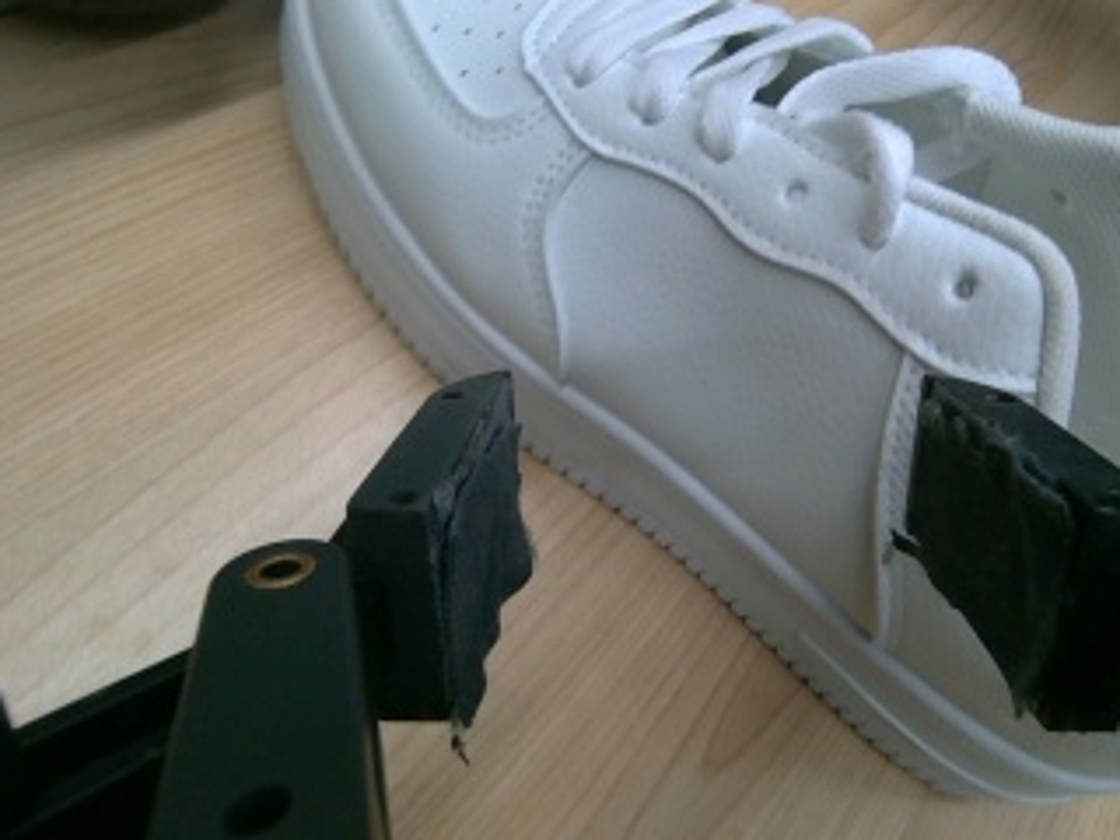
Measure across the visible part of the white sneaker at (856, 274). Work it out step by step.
True span ≈ 11.6 cm
Endpoints: (643, 524), (1016, 87)
Span in pixels = sqrt((1016 - 643)^2 + (524 - 87)^2) = 575 px
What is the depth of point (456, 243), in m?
0.154
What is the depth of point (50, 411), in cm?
15.2
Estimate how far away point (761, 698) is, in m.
0.179
